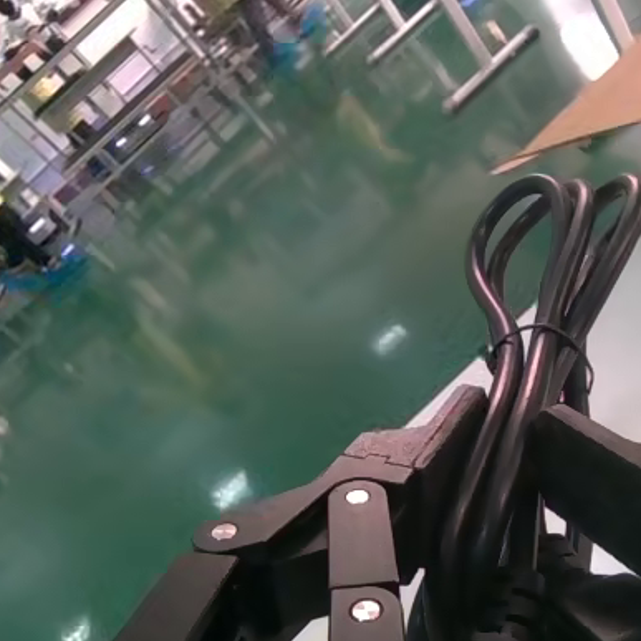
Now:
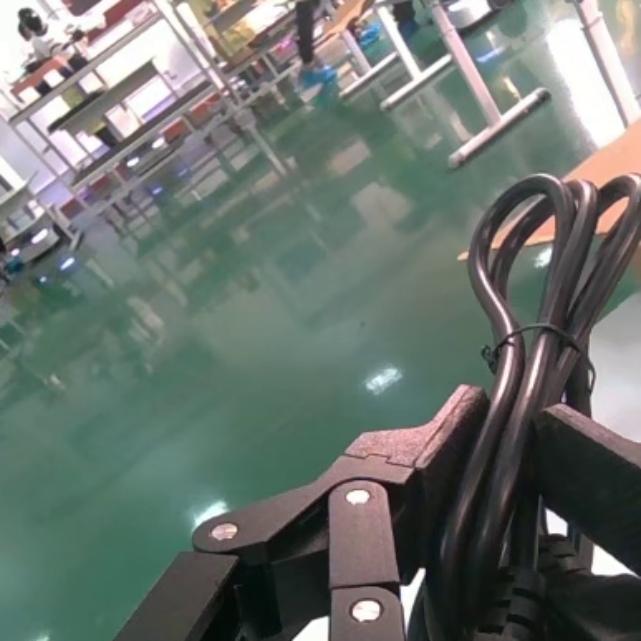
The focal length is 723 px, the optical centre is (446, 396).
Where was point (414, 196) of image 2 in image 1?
[409, 150]
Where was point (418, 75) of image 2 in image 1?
[402, 25]
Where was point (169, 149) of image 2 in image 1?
[156, 126]
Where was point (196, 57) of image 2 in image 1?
[173, 27]
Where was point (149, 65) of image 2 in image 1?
[128, 40]
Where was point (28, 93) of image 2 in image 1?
[10, 80]
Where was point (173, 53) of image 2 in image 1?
[150, 26]
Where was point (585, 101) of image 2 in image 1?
[574, 35]
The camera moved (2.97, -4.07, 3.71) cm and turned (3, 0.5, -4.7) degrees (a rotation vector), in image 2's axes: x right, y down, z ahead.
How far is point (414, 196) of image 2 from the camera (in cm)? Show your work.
Match in image 1: (409, 150)
Lens distortion: small
Corrected for the turn = (409, 150) rotated by (-3, -0.5, 4.7) degrees = (422, 189)
Parallax in x = 422 − 414 = 8 px, too small to triangulate
Depth ≈ 308.0 cm
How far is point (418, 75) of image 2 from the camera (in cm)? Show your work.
Match in image 1: (402, 25)
Lens distortion: small
Corrected for the turn = (402, 25) rotated by (-3, -0.5, 4.7) degrees = (425, 69)
Parallax in x = 425 − 418 = 7 px, too small to triangulate
Depth ≈ 438.0 cm
